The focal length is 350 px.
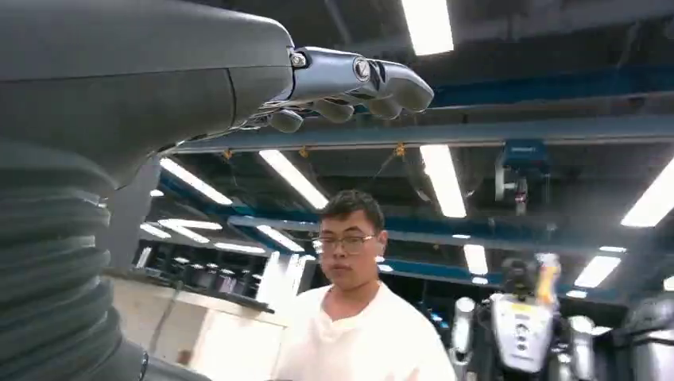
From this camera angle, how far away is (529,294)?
182.4 centimetres

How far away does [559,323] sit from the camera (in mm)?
1726
